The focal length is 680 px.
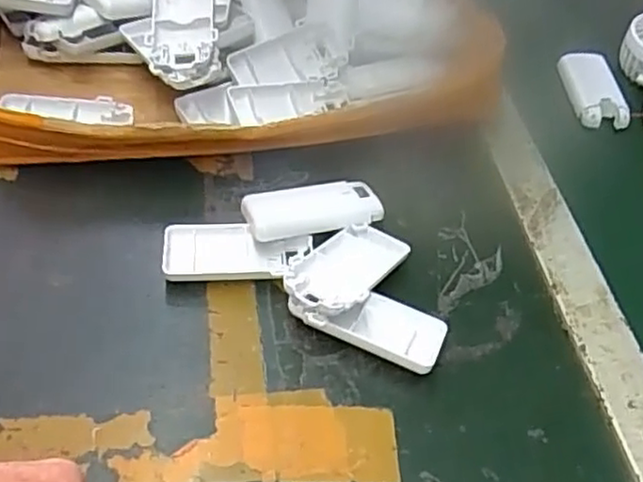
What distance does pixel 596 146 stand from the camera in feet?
1.97

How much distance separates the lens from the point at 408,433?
384 millimetres

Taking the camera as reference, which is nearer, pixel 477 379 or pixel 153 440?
pixel 153 440

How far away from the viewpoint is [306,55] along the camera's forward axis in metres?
0.54

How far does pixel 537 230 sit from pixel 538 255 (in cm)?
2.3

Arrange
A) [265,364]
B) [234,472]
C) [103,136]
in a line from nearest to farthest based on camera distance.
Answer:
[234,472] < [265,364] < [103,136]

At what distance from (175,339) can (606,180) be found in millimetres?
402

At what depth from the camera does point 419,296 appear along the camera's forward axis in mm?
429

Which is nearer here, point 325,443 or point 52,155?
point 325,443

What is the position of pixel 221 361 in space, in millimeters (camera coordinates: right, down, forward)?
(-59, 71, 399)

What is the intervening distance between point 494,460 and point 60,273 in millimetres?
289

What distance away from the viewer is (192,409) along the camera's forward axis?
380 mm

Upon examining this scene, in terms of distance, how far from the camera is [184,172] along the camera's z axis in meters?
0.50

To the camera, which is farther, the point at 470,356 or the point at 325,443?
the point at 470,356

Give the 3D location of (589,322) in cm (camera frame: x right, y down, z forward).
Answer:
(17.4, 5.3, 43.7)

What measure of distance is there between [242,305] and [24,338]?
0.13 meters

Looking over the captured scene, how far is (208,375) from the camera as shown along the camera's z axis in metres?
0.39

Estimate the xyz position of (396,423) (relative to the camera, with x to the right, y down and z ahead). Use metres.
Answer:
(0.043, 0.105, 0.387)

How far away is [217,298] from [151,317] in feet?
0.14

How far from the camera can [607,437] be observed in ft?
1.27

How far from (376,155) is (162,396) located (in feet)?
0.77

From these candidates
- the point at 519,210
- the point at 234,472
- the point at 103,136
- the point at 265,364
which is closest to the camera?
the point at 234,472

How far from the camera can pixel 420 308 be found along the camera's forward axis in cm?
42.5
